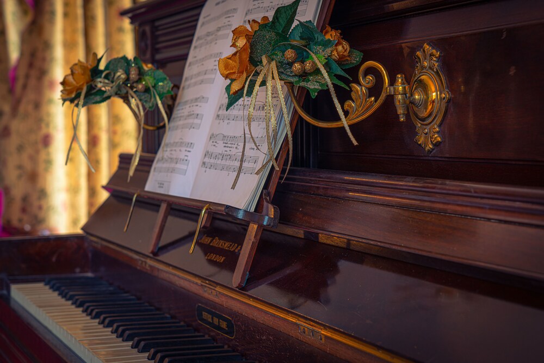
Which sits in front relative to the camera, the floral decoration near <118, 85> or the gold ribbon streamer near <243, 125>?
[a] the floral decoration
[b] the gold ribbon streamer
Answer: b
Any idea how far the gold ribbon streamer near <243, 125> is from the black piano key near <173, 343>?
[a] 7 in
[b] 11 in
[c] 4 in
Answer: b
What depth would a depth sensor at the camera report for the brass candle sconce near <403, 94>?
[a] 78 in
[b] 37 in
[c] 54 in
[d] 25 in
Answer: b
which is nearer, the black piano key near <173, 343> or the spot at pixel <538, 217>
[a] the black piano key near <173, 343>
[b] the spot at pixel <538, 217>
Answer: b
what depth is the spot at pixel <526, 232> at
[a] 64 in
[b] 31 in
Answer: b
